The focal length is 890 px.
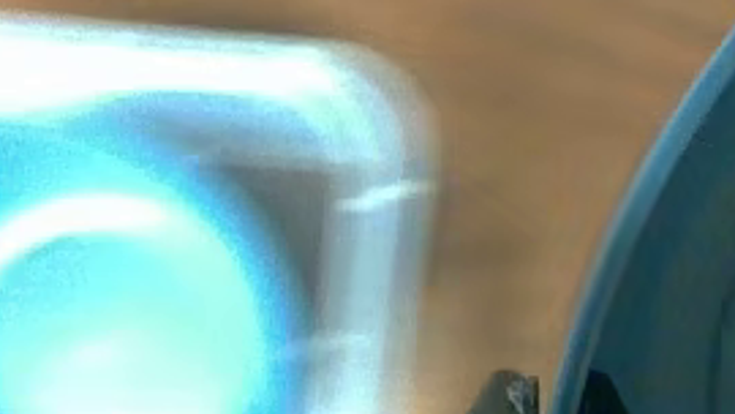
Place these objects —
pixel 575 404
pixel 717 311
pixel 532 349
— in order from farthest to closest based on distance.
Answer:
pixel 532 349 > pixel 717 311 > pixel 575 404

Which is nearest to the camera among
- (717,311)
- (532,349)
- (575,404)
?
(575,404)

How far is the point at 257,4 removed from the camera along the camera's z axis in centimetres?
35.0

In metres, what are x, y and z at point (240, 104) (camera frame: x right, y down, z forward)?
(-0.046, -0.039, 0.350)

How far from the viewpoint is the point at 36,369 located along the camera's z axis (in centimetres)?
35.3

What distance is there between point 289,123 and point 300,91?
0.043 feet

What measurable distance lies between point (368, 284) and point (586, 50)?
4.78 inches

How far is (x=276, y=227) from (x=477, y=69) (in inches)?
3.80

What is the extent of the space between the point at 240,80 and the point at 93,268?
0.086 meters

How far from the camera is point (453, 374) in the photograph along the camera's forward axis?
33.6 centimetres

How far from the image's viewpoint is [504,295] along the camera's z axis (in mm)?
334

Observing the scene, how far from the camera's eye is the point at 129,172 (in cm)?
33.0

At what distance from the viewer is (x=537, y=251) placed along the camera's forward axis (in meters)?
0.332

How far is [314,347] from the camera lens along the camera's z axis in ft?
1.123

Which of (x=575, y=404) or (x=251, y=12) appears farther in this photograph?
(x=251, y=12)

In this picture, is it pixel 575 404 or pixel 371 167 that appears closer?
pixel 575 404

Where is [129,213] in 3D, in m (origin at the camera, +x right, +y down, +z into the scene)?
(-0.084, 0.001, 0.345)

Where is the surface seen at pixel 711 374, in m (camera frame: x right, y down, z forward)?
(0.048, 0.024, 0.120)

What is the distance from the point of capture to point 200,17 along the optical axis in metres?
0.353

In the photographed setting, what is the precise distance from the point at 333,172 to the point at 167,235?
64 millimetres

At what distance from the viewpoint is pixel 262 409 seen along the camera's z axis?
0.334 m

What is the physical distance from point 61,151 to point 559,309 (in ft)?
0.598
